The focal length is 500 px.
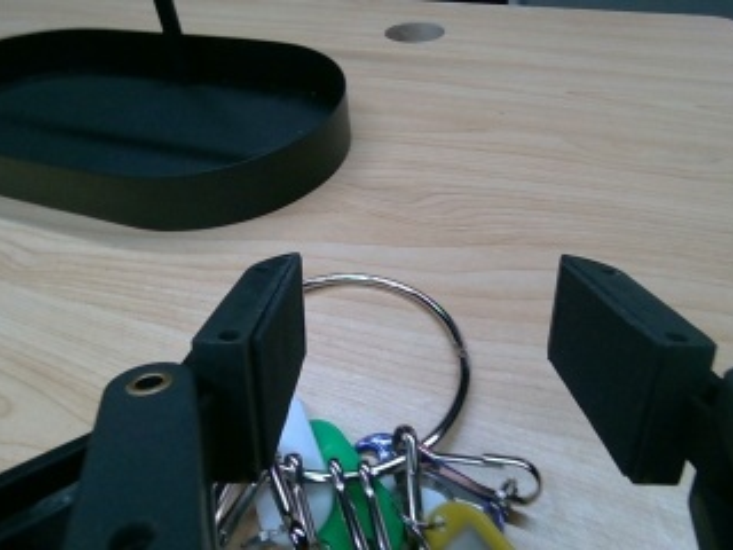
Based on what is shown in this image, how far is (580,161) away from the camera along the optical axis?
0.256m

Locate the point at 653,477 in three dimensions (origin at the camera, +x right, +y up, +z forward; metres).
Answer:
(0.045, -0.032, 0.075)

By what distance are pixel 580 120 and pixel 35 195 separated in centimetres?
29.7

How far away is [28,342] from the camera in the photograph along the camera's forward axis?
0.193 m

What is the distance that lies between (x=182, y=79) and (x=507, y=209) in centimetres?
25.3

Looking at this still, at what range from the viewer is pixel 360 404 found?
0.162 metres

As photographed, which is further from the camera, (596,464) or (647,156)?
(647,156)

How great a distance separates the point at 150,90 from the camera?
0.352 meters

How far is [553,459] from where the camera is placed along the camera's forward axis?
14.3 cm

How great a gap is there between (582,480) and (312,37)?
39.4cm

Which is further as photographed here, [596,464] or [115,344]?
[115,344]

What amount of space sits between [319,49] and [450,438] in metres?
0.342

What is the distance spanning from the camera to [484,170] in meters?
0.255

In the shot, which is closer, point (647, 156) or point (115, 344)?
point (115, 344)

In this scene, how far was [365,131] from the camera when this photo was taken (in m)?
0.293

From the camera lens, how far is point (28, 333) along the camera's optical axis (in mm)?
196

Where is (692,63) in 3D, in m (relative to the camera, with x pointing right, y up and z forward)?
(0.229, 0.148, 0.336)
